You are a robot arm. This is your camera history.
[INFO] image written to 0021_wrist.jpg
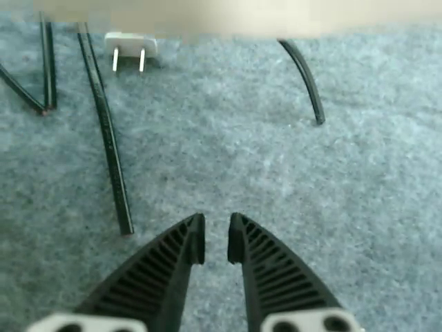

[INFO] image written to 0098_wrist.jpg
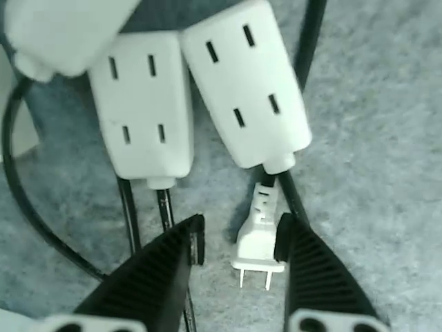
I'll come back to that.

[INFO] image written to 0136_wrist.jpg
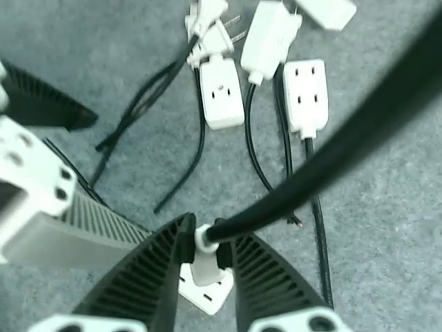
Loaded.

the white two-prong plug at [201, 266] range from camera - 12.4cm
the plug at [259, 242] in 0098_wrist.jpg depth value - 13.4cm
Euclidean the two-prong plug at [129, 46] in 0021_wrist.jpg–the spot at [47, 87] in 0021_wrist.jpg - 4.2cm
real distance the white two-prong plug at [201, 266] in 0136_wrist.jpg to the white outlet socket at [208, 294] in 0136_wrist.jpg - 9.1cm
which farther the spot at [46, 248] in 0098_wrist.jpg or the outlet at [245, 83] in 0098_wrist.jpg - The spot at [46, 248] in 0098_wrist.jpg
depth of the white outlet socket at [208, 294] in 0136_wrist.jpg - 20.3cm
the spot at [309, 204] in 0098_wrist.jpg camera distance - 13.6cm
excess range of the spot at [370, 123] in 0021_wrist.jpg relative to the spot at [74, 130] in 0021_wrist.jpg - 2.7cm
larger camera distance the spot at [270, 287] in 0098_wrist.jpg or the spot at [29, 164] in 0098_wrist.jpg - The spot at [270, 287] in 0098_wrist.jpg
